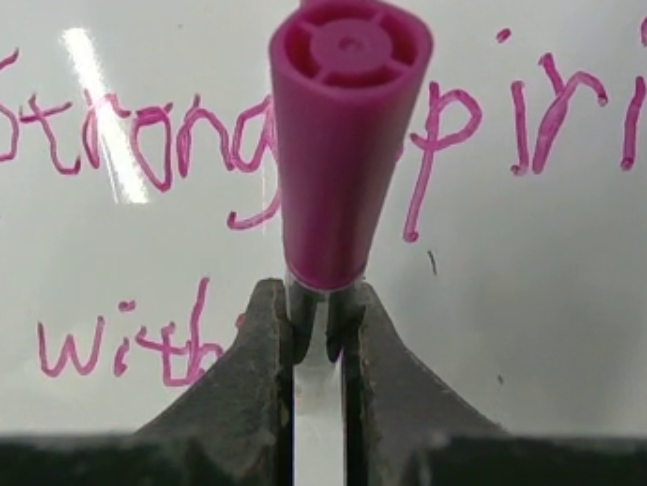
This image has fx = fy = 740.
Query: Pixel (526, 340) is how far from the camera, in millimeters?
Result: About 180 millimeters.
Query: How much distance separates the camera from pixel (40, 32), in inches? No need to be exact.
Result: About 8 inches.
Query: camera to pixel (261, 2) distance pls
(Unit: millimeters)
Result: About 177 millimeters.
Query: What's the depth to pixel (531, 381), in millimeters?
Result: About 183 millimeters.
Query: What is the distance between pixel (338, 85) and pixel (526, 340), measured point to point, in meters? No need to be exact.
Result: About 0.13 meters.
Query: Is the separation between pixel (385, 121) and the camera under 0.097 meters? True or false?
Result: True.
